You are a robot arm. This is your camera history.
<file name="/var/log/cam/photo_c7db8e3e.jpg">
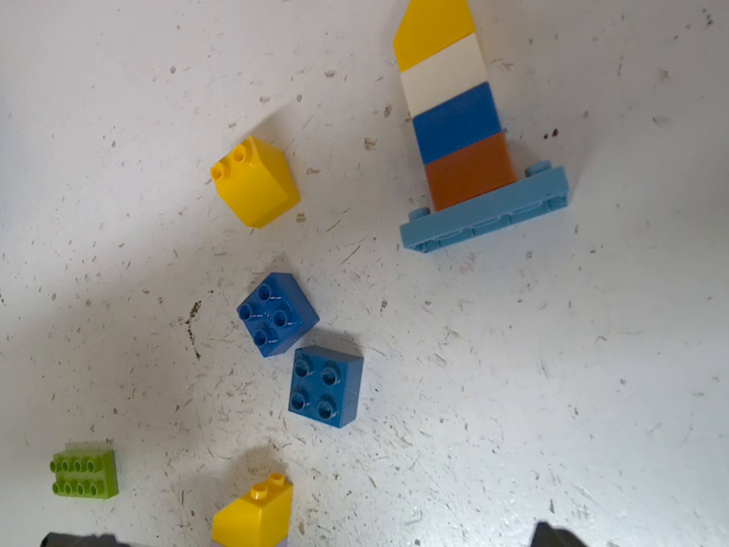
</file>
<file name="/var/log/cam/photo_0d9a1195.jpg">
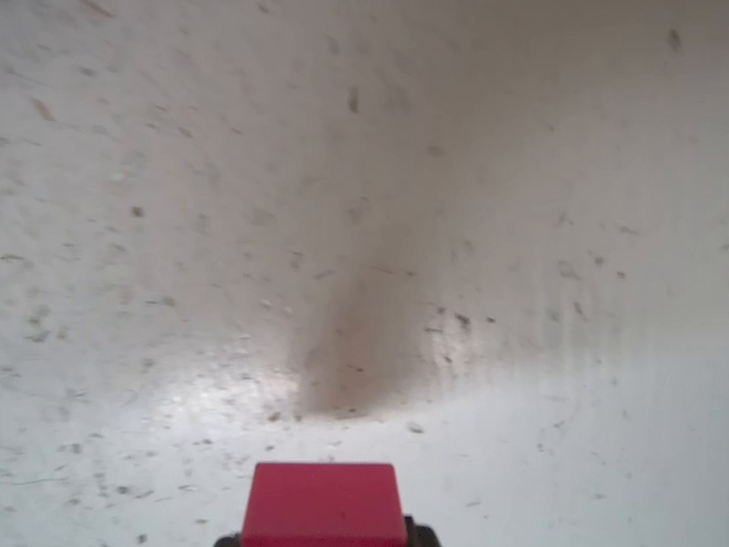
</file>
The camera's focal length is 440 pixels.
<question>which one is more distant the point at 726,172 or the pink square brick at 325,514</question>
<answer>My answer is the point at 726,172.</answer>
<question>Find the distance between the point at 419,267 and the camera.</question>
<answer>Maybe 13.3 centimeters.</answer>
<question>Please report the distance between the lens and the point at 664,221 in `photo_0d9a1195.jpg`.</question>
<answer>The camera is 13.6 centimeters from the point at 664,221 in `photo_0d9a1195.jpg`.</answer>
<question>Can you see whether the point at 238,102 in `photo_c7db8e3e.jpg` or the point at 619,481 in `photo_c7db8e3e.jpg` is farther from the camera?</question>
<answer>The point at 238,102 in `photo_c7db8e3e.jpg` is farther.</answer>
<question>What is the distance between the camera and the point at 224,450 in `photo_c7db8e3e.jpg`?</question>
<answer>26.5 centimeters, roughly.</answer>
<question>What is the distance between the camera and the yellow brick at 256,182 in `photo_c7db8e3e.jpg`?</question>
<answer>Estimated at 23.4 centimeters.</answer>
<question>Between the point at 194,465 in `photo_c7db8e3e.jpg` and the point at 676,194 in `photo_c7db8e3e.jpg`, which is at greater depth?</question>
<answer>The point at 194,465 in `photo_c7db8e3e.jpg` lies farther out.</answer>
